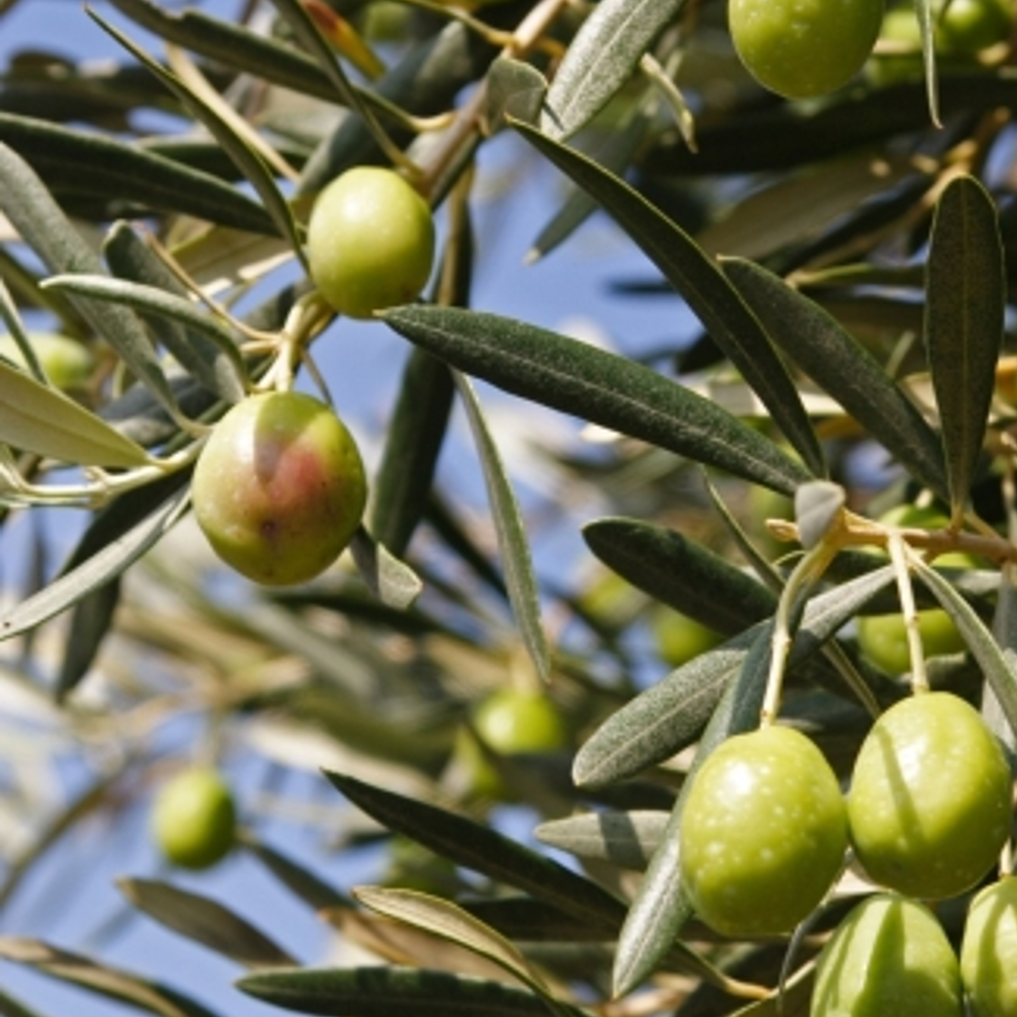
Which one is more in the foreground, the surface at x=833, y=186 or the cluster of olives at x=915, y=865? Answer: That's the cluster of olives at x=915, y=865.
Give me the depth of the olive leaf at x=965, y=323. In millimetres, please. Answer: Close to 375 mm.
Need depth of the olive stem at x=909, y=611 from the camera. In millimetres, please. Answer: 355 mm or so.
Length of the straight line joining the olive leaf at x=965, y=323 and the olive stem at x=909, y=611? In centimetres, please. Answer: Estimated: 3.8 cm.
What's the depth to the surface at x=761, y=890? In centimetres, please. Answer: I'd say 33.1 cm.
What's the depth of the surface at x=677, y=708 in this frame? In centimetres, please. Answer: Depth: 37.7 cm.
